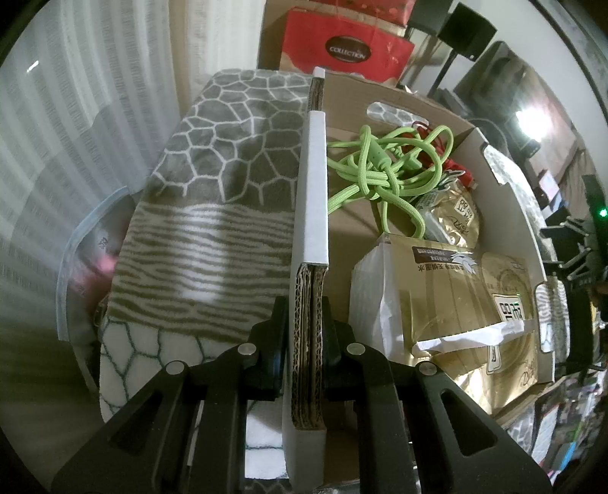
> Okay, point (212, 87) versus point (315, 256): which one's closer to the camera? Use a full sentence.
In this photo, of point (212, 87) and point (315, 256), the one closer to the camera is point (315, 256).
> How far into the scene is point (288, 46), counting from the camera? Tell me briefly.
The camera is separated from point (288, 46) by 42.7 cm.
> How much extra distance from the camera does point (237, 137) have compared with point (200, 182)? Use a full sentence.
The depth of point (237, 137) exceeds that of point (200, 182) by 2.5 cm.
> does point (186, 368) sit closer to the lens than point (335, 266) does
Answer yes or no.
Yes.
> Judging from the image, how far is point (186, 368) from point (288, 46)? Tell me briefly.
Going straight from point (186, 368) to point (288, 46) covers 63.8 cm.
